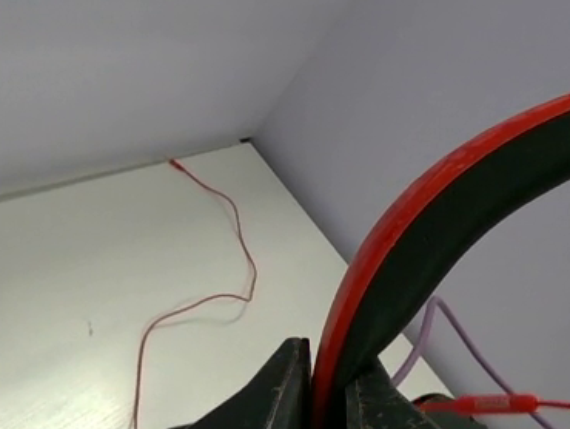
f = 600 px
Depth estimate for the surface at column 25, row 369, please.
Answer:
63.3 cm
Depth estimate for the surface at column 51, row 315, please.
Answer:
68.7 cm
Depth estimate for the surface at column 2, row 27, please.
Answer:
57.6 cm
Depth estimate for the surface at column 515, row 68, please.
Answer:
79.6 cm
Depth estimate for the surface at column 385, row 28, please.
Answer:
89.8 cm
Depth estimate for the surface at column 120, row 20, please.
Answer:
66.3 cm
